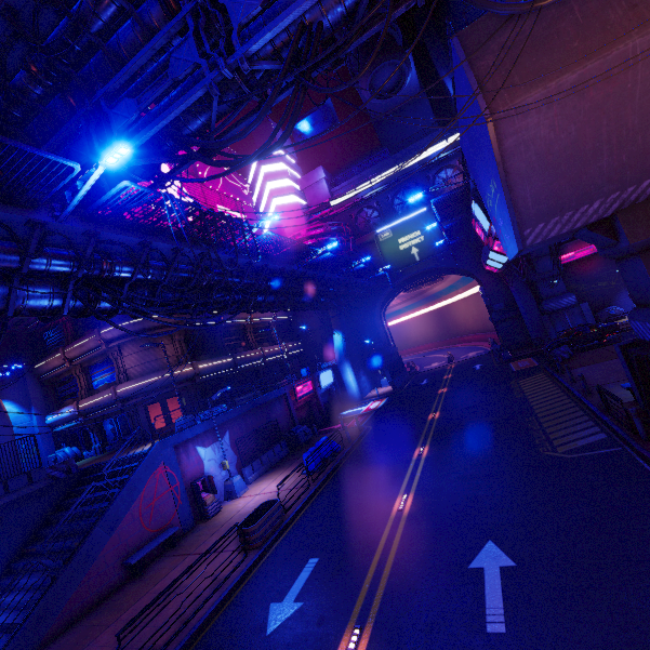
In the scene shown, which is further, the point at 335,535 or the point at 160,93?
the point at 335,535

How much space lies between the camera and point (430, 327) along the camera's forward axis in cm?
7226

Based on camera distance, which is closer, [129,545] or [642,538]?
[642,538]

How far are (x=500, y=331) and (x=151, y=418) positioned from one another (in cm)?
3526

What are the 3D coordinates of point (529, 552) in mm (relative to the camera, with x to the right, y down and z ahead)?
(5109, 5677, 8911)

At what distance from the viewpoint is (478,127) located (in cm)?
1086

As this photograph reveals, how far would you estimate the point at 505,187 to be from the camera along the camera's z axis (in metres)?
10.9

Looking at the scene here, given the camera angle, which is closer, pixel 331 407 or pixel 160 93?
pixel 160 93

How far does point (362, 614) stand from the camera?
8.69 m

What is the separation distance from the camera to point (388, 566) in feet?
33.3

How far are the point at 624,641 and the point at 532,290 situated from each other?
36.6 metres

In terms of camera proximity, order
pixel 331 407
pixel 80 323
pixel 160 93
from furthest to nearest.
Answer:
pixel 331 407 > pixel 80 323 > pixel 160 93

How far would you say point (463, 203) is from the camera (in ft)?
75.5

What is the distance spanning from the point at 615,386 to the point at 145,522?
23324 mm

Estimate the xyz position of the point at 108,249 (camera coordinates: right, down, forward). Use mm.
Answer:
(-7797, -2738, 12248)

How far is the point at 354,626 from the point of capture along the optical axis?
27.3ft

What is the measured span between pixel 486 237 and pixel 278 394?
61.7 feet

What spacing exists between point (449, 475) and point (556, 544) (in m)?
5.67

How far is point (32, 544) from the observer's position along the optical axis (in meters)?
16.4

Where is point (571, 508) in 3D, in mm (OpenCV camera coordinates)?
(6910, 5147, 9978)

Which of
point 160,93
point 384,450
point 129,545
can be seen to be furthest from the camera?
point 384,450

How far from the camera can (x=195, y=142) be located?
10.2m

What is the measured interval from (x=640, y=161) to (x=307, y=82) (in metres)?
9.98
